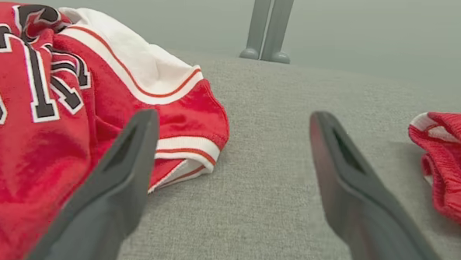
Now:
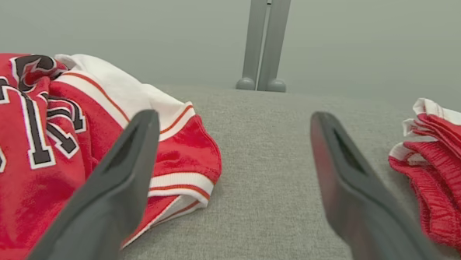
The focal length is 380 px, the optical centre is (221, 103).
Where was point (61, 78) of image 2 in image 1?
[65, 31]
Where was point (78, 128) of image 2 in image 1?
[82, 84]
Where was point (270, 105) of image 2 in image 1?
[276, 75]
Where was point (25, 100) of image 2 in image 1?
[28, 50]
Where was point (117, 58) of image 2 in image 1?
[120, 21]
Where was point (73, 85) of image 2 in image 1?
[78, 39]
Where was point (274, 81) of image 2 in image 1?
[278, 53]
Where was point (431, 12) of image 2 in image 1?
out of view
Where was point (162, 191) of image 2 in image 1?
[167, 154]
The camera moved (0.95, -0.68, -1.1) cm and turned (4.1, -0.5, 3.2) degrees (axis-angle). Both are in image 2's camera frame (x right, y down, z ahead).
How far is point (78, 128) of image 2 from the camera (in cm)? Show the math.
Same point in image 1: (82, 84)
Lens distortion: small
With the camera's turn undone = (82, 84) rotated by (-4.1, 0.5, -3.2) degrees = (86, 119)
Parallax in y = 119 − 128 = -9 px, too small to triangulate
Depth by eye ≈ 26.4 cm
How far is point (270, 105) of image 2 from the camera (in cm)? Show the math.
Same point in image 1: (276, 75)
Lens distortion: small
With the camera's turn undone = (276, 75) rotated by (-4.1, 0.5, -3.2) degrees = (278, 99)
Parallax in x = 278 − 270 = 8 px, too small to triangulate
Depth by eye ≈ 44.1 cm
